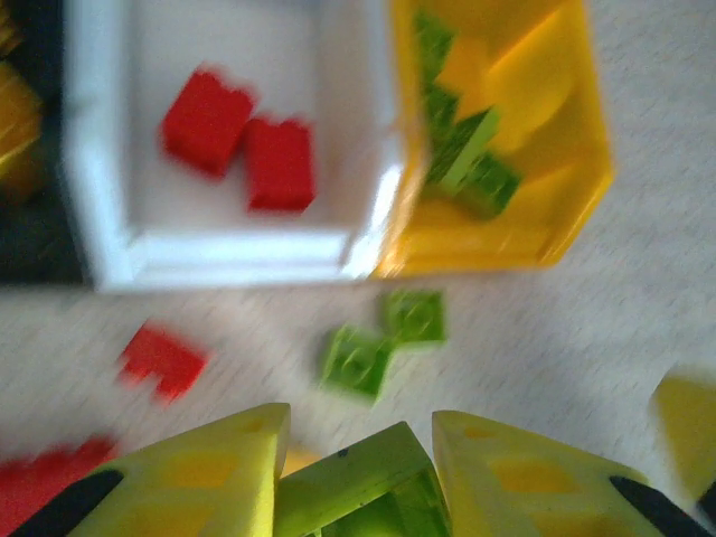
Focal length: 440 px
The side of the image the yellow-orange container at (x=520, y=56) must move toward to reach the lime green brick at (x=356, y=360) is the left.
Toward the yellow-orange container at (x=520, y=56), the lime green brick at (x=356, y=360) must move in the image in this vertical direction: up.
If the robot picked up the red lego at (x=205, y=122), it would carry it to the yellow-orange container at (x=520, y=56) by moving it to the right in the frame.
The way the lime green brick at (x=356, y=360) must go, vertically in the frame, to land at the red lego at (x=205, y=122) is up.
